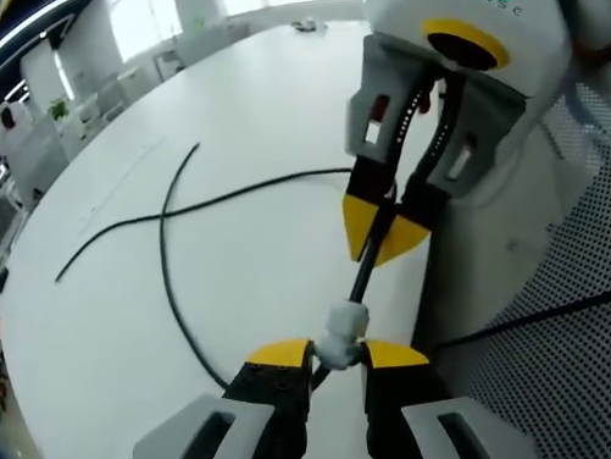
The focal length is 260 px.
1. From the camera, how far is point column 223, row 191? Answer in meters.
about 0.344 m
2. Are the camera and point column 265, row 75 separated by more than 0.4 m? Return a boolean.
true
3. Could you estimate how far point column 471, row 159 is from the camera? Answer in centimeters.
about 9.9 cm
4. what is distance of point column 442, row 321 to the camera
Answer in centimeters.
about 19.7 cm
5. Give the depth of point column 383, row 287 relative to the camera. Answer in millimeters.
about 222 mm
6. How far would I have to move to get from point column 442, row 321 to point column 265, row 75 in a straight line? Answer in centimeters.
about 74.6 cm
